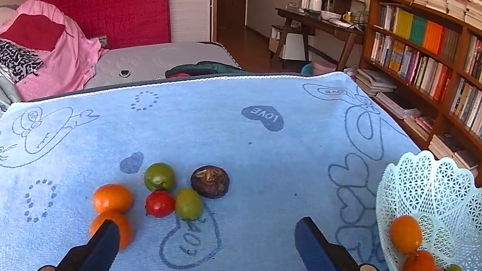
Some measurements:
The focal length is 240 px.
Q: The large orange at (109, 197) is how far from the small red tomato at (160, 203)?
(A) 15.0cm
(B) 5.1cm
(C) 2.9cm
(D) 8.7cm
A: B
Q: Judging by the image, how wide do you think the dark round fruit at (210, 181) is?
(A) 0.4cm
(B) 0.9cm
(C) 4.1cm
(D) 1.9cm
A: C
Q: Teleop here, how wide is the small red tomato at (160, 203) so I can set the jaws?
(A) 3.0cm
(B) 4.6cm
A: A
